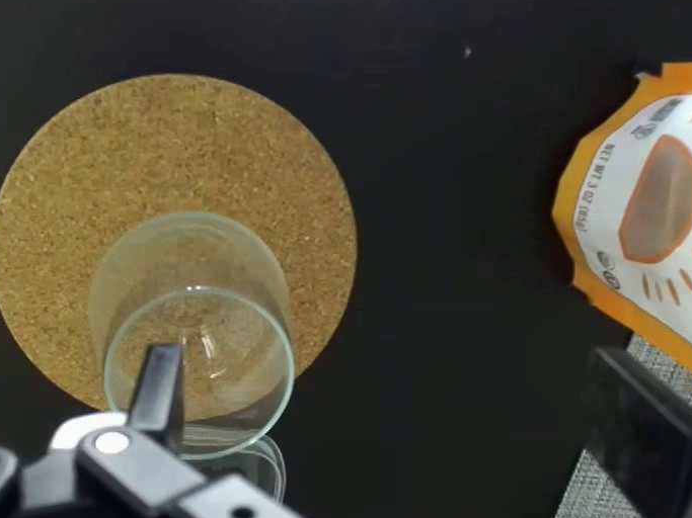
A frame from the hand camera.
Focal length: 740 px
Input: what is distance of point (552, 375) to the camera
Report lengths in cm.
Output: About 44.9 cm.
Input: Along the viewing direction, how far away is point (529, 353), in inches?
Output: I'd estimate 17.3 in.
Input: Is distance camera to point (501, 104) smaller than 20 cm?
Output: No.
